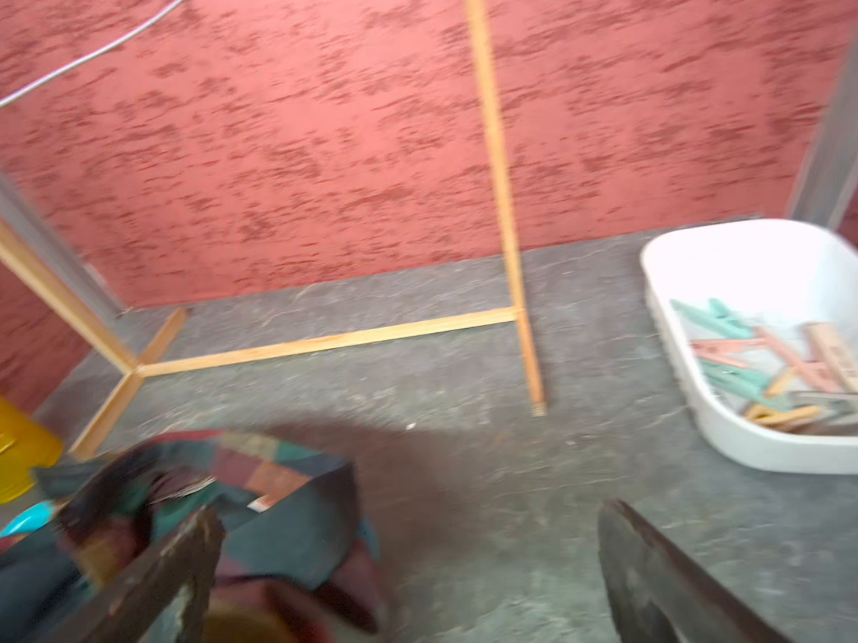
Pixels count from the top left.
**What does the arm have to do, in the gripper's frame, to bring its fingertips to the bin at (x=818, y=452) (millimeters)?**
right 287 mm, down 119 mm, forward 140 mm

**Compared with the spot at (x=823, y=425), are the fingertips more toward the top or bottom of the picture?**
bottom

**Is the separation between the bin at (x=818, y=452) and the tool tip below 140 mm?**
no

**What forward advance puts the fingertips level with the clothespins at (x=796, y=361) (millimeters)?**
234 mm

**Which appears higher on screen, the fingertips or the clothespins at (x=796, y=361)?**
the clothespins at (x=796, y=361)

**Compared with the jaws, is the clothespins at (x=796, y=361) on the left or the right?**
right

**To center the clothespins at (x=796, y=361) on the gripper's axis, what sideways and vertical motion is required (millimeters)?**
right 352 mm, down 111 mm

